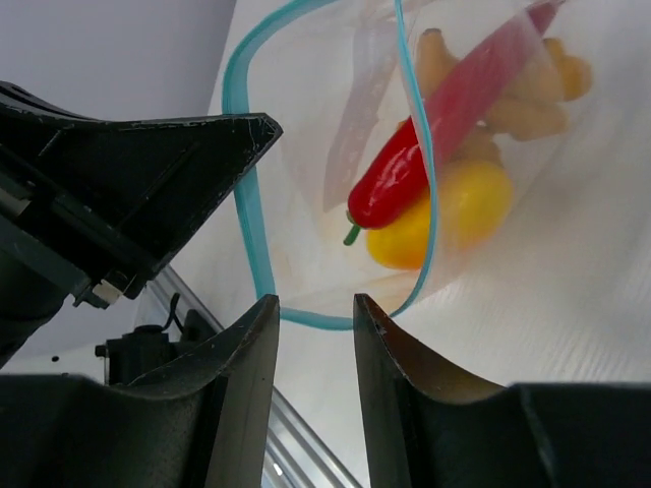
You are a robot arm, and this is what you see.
Prompt: Distance of the spot at x=501, y=352 from the lens?
Response: 27.7 centimetres

Prompt: I want the depth gap: how far behind the spot at x=187, y=368 is the spot at x=578, y=326?
Response: 16.6 centimetres

Prompt: Say which is nearer to the lens: the spot at x=112, y=115 or the spot at x=217, y=377.
Response: the spot at x=217, y=377

Prompt: Is the spot at x=135, y=39 located more distant from the camera compared to the spot at x=449, y=370? (yes/no)
Response: yes

Prompt: How far from the spot at x=112, y=115 is the spot at x=578, y=326?
Response: 68.1 centimetres

Prompt: What is the distance between the spot at x=187, y=368 and the spot at x=135, y=39, measured point to point?
Response: 69.0 centimetres

Prompt: Estimate the real-world distance between the spot at x=449, y=370 and the spot at x=217, y=377.
Response: 4.5 centimetres

